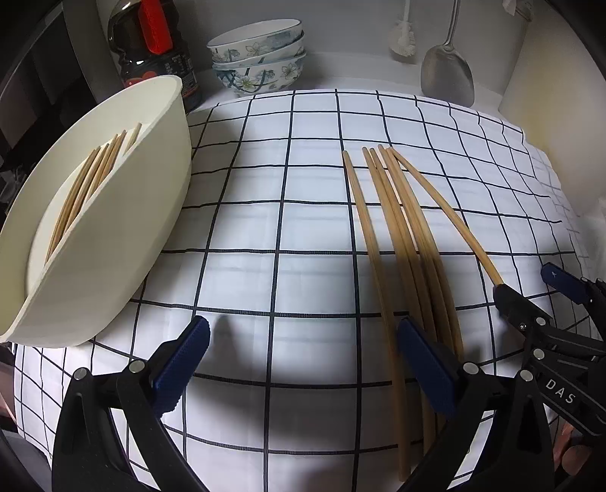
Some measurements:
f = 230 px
(1) Tell me which of point x=459, y=354 and point x=151, y=89 is more distant from the lens.
Solution: Point x=151, y=89.
(2) in the picture how much farther away point x=162, y=105 is than point x=481, y=279
Solution: ~0.046 metres.
(3) the depth at point x=280, y=202?
Solution: ~0.160 metres.
(4) Distance, point x=405, y=105 to point x=162, y=105?
Solution: ~0.262 metres.
(5) Compared with point x=405, y=105, is point x=250, y=383 farther from the camera? (Y/N)
Solution: N.
